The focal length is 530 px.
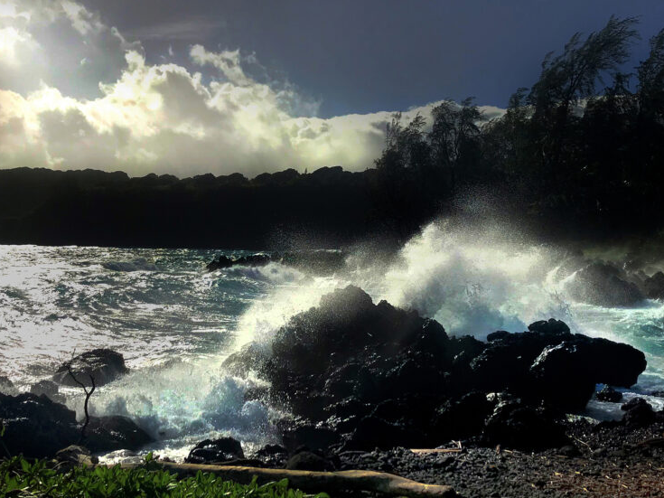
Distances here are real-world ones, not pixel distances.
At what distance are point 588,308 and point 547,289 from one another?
331 centimetres

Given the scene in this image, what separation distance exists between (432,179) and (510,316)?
41807 millimetres

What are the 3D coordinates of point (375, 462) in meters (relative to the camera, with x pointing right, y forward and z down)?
(0.60, 7.29, 2.93)

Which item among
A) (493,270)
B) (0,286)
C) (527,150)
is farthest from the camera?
(527,150)

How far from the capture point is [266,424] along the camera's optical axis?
10776 millimetres

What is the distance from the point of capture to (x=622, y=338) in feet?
55.4

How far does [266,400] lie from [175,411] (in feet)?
6.59

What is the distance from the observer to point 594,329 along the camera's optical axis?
18.0m

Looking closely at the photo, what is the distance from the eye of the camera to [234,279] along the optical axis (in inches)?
1468

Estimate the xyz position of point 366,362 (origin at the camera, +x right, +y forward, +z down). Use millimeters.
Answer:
(855, 13170, 2835)

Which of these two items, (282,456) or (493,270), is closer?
(282,456)

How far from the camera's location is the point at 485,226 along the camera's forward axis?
50.3 metres

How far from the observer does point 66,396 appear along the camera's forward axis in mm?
11847

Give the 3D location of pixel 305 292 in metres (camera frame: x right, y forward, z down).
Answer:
(-1.47, 29.70, 2.44)

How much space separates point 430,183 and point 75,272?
3618 centimetres

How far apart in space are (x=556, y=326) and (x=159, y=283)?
26.6 metres

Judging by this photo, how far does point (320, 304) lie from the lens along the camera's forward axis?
16089mm

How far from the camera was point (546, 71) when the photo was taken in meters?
46.6

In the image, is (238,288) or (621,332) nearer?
(621,332)

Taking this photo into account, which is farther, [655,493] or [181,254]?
[181,254]

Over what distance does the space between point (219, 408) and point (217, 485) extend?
27.7 ft

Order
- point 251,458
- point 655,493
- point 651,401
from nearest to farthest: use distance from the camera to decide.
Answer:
point 655,493, point 251,458, point 651,401

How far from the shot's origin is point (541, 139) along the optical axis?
46.3 m
